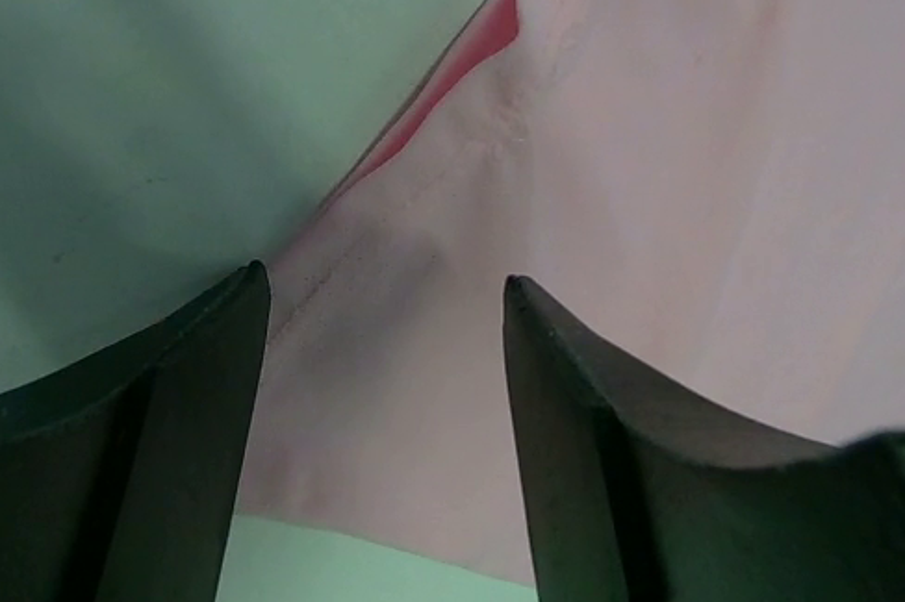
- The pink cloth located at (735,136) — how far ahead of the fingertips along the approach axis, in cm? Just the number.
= 7.7
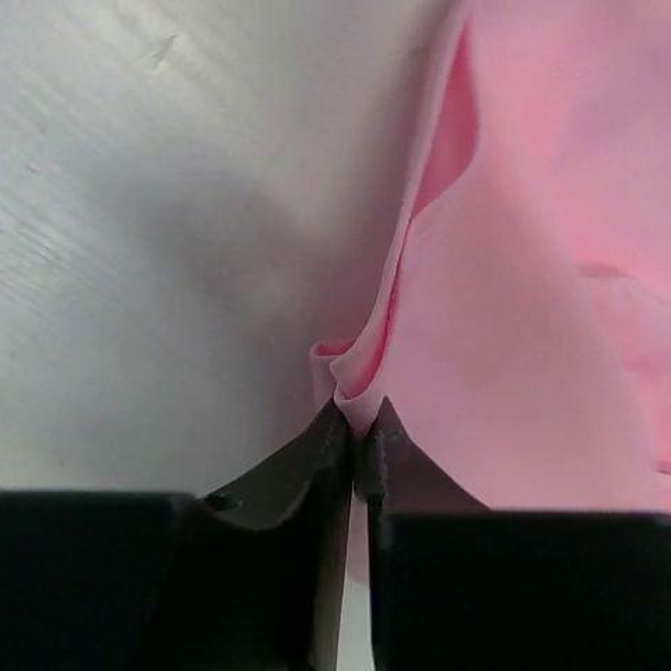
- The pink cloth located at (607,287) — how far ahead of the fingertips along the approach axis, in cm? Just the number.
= 6.4
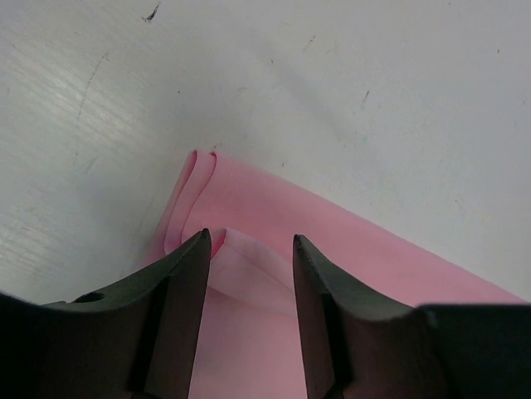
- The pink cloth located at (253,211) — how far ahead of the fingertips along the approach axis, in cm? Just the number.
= 5.2
